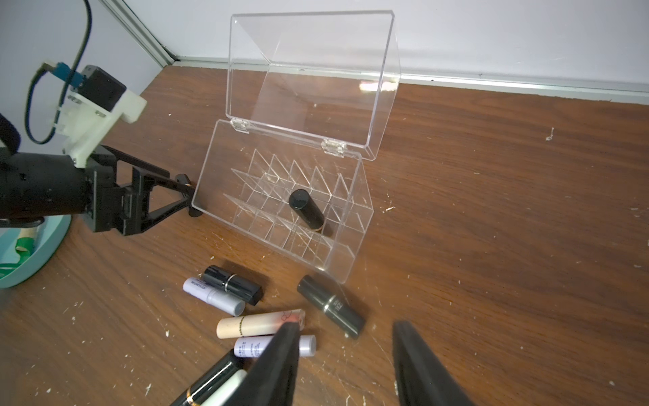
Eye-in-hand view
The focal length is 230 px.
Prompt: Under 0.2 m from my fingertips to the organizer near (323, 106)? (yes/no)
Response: No

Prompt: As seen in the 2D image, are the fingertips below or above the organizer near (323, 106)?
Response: Below

